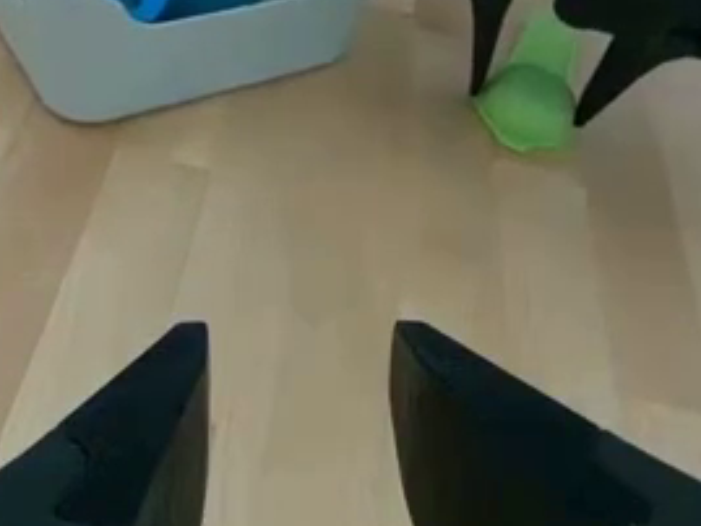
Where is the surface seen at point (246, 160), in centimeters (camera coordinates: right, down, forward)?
(-5.2, -5.1, 41.1)

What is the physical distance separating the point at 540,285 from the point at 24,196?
0.787ft

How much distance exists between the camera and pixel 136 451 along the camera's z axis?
0.228 ft

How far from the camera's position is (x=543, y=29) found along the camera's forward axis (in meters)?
0.530

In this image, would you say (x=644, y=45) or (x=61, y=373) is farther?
(x=644, y=45)

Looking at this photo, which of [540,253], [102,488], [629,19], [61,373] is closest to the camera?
[102,488]

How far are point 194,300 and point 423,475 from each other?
10.49 inches

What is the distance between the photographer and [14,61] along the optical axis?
415 mm

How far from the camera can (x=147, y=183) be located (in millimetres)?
385

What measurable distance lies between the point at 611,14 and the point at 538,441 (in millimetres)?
342

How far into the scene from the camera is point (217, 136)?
41.7 cm

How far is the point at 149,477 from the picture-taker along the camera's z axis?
0.214ft

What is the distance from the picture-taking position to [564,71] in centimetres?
51.2

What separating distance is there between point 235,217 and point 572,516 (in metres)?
0.330

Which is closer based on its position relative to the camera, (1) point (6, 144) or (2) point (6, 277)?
(2) point (6, 277)

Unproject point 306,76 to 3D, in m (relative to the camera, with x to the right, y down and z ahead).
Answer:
(-0.026, -0.103, 0.465)

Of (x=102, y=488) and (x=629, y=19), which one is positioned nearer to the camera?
(x=102, y=488)

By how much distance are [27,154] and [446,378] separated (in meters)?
0.335

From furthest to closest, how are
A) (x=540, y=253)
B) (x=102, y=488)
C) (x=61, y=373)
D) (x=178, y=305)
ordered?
(x=540, y=253), (x=178, y=305), (x=61, y=373), (x=102, y=488)

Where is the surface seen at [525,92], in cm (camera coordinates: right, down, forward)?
(9.0, -9.1, 46.2)

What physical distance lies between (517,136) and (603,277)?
3.49 inches

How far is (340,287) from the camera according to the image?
0.377 meters

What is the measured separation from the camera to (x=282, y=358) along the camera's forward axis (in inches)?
13.63
